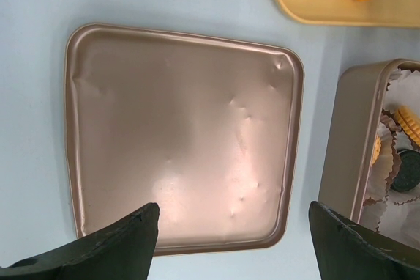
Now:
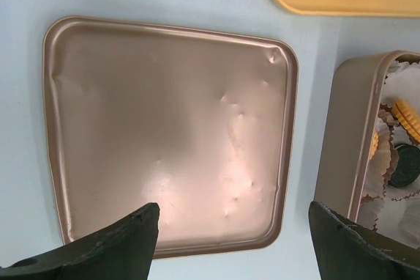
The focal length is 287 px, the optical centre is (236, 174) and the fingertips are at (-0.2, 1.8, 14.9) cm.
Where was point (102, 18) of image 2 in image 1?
[120, 25]
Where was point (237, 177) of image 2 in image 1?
[243, 177]
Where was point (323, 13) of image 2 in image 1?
[328, 23]
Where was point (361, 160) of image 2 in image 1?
[363, 164]
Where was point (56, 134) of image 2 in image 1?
[74, 133]
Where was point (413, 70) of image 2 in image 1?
[414, 78]
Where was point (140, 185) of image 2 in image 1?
[150, 183]
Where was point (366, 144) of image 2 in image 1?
[369, 148]
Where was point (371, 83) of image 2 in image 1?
[373, 89]
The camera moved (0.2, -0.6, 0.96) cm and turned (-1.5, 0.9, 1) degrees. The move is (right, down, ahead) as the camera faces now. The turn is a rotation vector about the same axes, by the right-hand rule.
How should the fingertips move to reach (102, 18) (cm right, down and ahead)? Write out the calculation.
In image 1: (120, 25)
Lens distortion: small
With the camera's turn undone = (120, 25) rotated by (1.5, -0.9, -1) degrees = (110, 16)
Shift in x = 110 − 102 = 8 px, too small to triangulate
Estimated depth ≈ 19.5 cm
Right of the camera = (x − centre x) × depth / focal length = (102 − 236) × 19.5 / 287 = -9.1 cm
Down from the camera = (y − centre y) × depth / focal length = (18 − 174) × 19.5 / 287 = -10.6 cm
From the fingertips = (right, down, depth) − fingertips = (-9.1, -10.6, 19.5) − (-0.2, 1.8, 14.9) = (-8.9, -12.4, 4.6) cm
Between the fingers? no
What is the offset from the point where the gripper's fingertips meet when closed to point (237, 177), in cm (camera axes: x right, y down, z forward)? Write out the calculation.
In image 1: (243, 177)
Lens distortion: small
With the camera's turn undone = (243, 177) rotated by (1.5, -0.9, -1) degrees = (238, 169)
Shift in y = 169 − 177 = -8 px, too small to triangulate
Estimated depth ≈ 25.7 cm
Right of the camera = (x − centre x) × depth / focal length = (237 − 236) × 25.7 / 287 = 0.1 cm
Down from the camera = (y − centre y) × depth / focal length = (177 − 174) × 25.7 / 287 = 0.3 cm
From the fingertips = (right, down, depth) − fingertips = (0.1, 0.3, 25.7) − (-0.2, 1.8, 14.9) = (0.3, -1.5, 10.8) cm
Between the fingers? no
